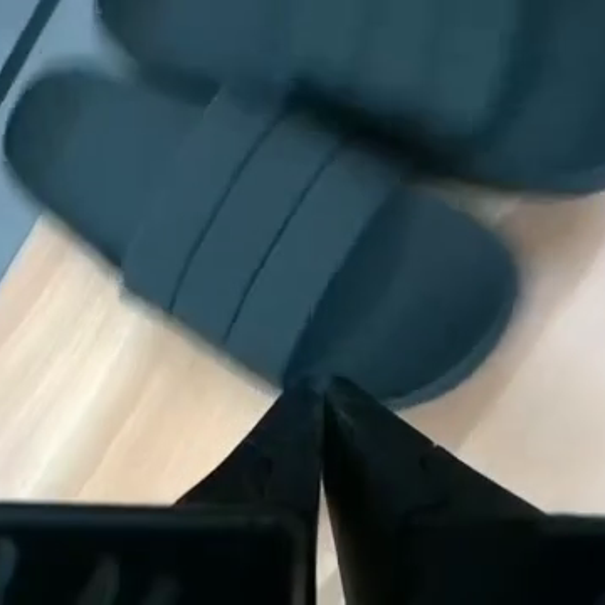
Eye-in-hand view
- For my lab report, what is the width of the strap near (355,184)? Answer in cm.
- about 2.3 cm
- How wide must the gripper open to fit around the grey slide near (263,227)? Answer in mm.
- about 87 mm
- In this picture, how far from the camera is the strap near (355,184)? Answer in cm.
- about 18.6 cm
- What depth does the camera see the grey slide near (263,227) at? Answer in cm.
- about 19.1 cm
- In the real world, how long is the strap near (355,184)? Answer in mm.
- about 86 mm
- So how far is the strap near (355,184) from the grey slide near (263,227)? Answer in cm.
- about 3.5 cm
